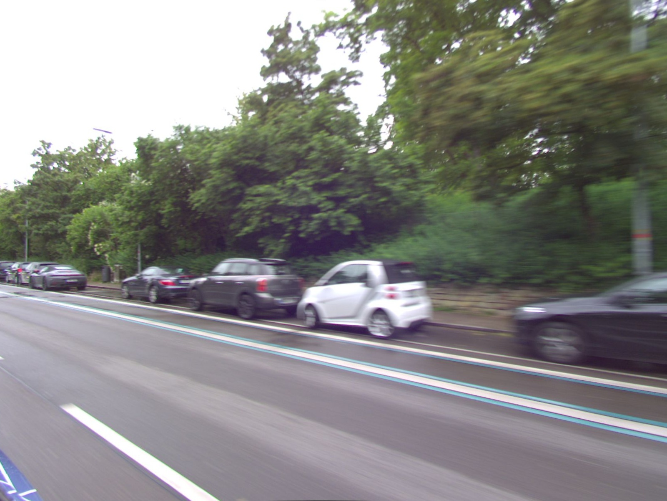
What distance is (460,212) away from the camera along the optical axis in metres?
15.2

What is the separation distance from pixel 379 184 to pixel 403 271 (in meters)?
8.63

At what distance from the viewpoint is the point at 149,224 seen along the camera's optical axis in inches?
886

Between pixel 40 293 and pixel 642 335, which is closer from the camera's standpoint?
pixel 642 335

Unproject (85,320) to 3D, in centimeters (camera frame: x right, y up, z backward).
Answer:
(-616, -170, -1020)

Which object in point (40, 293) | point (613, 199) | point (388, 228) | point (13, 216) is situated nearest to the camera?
point (613, 199)

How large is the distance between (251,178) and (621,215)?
12712 millimetres

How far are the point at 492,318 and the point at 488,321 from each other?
0.52 metres

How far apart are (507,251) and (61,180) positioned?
1378 inches

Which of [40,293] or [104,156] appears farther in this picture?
[104,156]

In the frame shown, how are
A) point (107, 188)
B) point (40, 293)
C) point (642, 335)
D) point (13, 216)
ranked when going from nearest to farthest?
point (642, 335), point (40, 293), point (107, 188), point (13, 216)

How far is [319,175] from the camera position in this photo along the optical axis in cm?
1534

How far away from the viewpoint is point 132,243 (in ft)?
82.9

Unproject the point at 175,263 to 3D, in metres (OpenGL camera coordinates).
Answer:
(-8.08, -0.65, -21.16)

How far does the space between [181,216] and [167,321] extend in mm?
8921

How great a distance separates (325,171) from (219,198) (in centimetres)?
529

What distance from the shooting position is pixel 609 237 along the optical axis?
36.6 feet

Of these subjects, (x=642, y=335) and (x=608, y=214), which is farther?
(x=608, y=214)

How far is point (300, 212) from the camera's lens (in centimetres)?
1526

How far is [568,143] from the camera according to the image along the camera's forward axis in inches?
441

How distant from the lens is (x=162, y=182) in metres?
19.2

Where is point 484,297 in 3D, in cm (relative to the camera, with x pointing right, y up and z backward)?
(398, -122, -1111)

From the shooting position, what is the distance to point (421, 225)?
16282 millimetres
